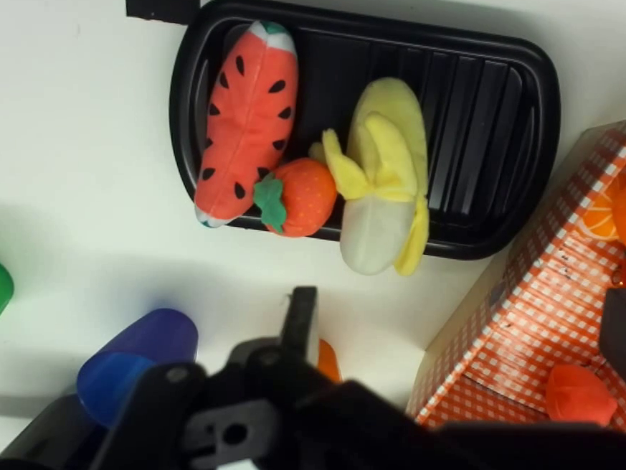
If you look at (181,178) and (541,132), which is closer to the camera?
(541,132)

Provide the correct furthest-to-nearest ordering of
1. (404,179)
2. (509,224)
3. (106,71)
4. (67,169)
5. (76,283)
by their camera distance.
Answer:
(76,283)
(67,169)
(106,71)
(509,224)
(404,179)

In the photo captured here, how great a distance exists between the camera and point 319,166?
1.102ft

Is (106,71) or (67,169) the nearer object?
(106,71)

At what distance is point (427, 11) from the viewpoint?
341 millimetres

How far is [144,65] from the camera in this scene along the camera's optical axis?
1.255 ft

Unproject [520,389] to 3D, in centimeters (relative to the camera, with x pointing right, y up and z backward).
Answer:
(18.1, -13.5, -44.5)

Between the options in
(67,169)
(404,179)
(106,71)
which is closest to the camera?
(404,179)

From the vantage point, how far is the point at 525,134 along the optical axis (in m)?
0.341

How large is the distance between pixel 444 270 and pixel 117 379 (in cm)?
27.8

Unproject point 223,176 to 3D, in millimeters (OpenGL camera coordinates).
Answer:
(-57, 38, -345)

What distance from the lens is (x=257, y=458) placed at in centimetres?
11.8

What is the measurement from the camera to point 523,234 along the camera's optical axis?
35.5 centimetres

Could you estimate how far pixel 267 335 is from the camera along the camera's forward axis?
0.460m

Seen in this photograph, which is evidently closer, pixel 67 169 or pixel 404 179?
pixel 404 179

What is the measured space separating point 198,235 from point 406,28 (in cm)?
22.4

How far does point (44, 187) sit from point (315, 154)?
222mm

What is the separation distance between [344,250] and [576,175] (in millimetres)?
150

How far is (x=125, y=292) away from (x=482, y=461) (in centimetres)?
42.4

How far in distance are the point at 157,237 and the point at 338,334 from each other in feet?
0.557

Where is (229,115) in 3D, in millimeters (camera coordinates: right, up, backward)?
(-52, 76, -339)

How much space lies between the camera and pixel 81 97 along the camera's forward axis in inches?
15.70

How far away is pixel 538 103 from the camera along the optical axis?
1.069 feet
